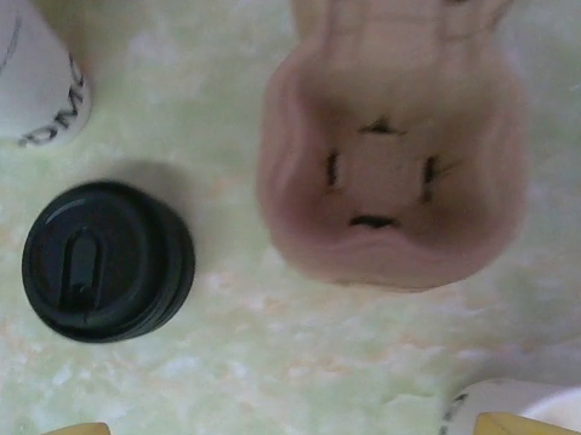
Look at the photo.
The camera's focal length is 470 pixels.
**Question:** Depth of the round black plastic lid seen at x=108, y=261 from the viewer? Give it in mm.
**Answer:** 244 mm

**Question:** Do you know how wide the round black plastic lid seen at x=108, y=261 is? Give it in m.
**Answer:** 0.090 m

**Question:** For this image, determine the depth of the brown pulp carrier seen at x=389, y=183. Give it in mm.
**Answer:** 226 mm

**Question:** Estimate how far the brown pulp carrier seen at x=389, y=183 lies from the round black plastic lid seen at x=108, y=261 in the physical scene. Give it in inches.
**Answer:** 5.8 in

